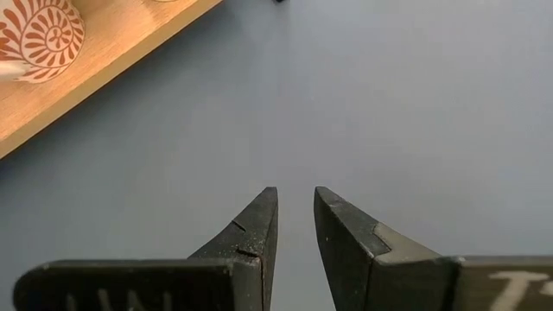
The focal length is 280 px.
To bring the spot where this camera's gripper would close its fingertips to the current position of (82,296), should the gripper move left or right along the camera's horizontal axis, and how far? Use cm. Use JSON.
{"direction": "left", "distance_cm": 3.4}

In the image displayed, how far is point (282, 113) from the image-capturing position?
0.201 m

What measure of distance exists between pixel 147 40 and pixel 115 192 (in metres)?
0.114

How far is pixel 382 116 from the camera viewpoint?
0.189 meters

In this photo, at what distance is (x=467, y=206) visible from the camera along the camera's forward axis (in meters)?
0.171

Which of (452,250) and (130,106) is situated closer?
(452,250)

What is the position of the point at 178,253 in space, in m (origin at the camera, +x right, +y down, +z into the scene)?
(-0.068, 0.068, 0.195)

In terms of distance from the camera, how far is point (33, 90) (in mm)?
191

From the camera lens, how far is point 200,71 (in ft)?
0.722

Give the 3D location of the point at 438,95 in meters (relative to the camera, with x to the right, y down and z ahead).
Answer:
(0.108, -0.041, 0.186)

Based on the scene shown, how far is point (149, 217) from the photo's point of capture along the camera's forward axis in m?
0.204

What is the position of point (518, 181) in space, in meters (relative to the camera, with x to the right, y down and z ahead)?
(0.147, 0.015, 0.169)

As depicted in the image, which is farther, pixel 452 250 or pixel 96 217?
pixel 96 217

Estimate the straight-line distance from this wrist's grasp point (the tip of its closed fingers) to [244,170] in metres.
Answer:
0.095

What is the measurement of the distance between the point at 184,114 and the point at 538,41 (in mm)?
246

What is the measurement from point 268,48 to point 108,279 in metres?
0.205

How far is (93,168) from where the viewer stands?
220 millimetres

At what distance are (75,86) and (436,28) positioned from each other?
250 mm

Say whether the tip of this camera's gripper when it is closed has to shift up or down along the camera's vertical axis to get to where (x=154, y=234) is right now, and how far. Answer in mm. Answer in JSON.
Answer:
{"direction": "down", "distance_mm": 38}

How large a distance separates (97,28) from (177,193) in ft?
0.418

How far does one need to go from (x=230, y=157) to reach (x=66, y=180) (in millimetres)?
138

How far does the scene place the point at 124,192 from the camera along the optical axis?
21.2 centimetres

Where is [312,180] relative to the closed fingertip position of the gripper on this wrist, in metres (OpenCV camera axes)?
(0.014, -0.003, 0.080)

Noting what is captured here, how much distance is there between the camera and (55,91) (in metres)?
0.188
